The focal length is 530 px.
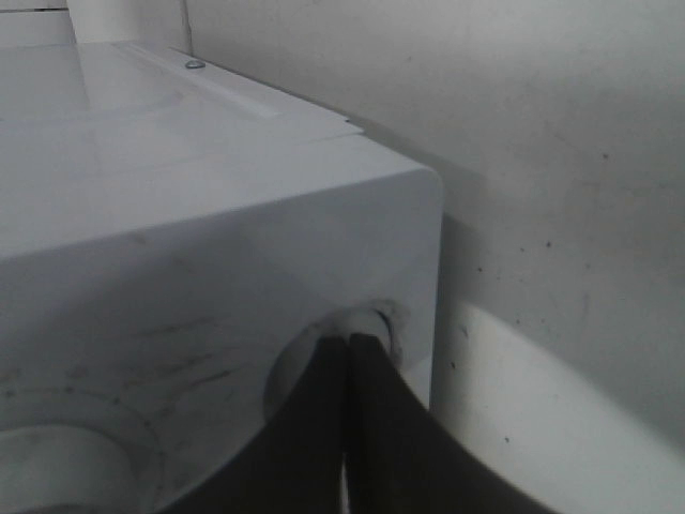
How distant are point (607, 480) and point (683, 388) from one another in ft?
0.107

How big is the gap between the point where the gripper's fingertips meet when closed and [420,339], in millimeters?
22

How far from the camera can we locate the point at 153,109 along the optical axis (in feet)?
0.519

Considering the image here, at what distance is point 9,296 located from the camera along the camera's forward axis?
7.9 centimetres

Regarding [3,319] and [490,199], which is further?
[490,199]

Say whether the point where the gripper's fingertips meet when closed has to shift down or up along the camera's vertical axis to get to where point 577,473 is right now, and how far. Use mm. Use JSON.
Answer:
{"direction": "down", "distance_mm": 24}

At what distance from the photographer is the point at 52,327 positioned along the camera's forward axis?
3.30 inches

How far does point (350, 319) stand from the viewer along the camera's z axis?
0.380 feet

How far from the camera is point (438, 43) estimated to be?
13.4cm

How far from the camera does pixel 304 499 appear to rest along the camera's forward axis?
61mm

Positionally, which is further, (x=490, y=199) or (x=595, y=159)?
(x=490, y=199)

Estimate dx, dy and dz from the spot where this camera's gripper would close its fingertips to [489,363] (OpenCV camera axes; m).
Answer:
(0.039, 0.003, 0.023)

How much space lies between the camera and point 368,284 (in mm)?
115

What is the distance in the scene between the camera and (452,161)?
13.8cm

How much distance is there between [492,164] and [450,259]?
0.032m

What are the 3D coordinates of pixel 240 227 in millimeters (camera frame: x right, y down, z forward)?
(-18, -2, 95)

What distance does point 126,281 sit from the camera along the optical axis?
8.7 cm

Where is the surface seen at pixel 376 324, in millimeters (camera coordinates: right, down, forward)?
(8, 20, 121)

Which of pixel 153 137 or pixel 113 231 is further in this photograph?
pixel 153 137

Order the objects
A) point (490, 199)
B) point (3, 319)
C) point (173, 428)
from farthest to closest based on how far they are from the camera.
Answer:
1. point (490, 199)
2. point (173, 428)
3. point (3, 319)

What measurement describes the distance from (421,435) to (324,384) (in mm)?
21

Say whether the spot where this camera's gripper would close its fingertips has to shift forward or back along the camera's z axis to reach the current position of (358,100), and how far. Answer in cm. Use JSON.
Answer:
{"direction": "forward", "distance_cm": 5.1}

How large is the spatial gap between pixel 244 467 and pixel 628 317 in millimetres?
78

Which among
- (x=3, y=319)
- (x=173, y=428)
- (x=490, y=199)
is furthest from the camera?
(x=490, y=199)

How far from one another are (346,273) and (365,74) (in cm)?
7.9

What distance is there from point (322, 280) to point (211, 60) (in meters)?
0.221

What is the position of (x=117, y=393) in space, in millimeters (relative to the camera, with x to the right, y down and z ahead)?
(-39, 27, 93)
